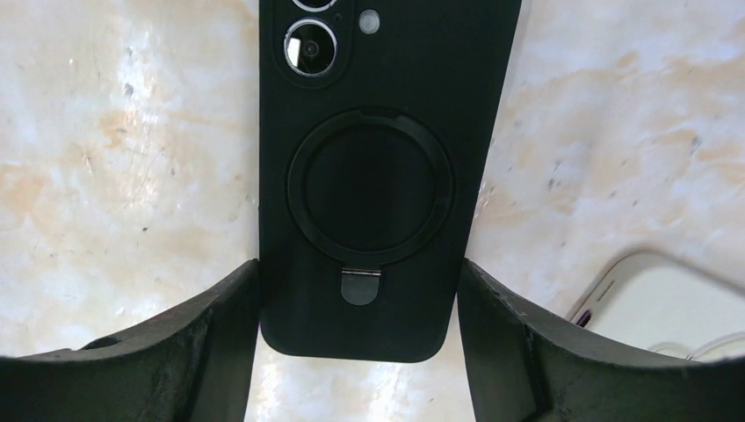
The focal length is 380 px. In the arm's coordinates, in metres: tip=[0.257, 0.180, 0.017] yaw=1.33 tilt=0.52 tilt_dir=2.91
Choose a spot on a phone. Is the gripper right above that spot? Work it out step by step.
Phone: pixel (658, 305)
Going straight down, the gripper lands at: (362, 265)
Gap right in the image ≈ 0.119 m
Gap up in the image ≈ -0.015 m
Image right, in the arm's axes = (cos(yaw), sin(yaw)) = (cos(1.33), sin(1.33)) = (0.238, 0.971)
Image up, in the arm's axes = (-sin(yaw), cos(yaw)) = (-0.971, 0.238)
Move = gap right × image right + gap up × image up = 0.119 × (0.238, 0.971) + (-0.015) × (-0.971, 0.238) = (0.043, 0.112) m
New position = tip + move = (0.257, 0.180) + (0.043, 0.112) = (0.300, 0.292) m
Distance to move = √(0.043² + 0.112²) = 0.120 m
Lined up (within 0.02 m)? 0.120 ≥ 0.02, so no
